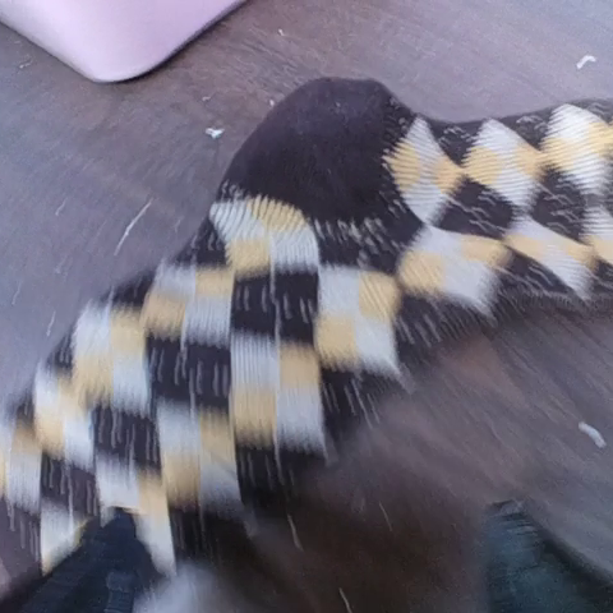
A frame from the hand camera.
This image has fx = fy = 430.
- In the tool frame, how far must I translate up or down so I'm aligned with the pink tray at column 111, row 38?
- 127 mm up.
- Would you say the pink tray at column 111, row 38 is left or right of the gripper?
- Left.
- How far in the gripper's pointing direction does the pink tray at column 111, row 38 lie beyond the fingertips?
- 104 mm.
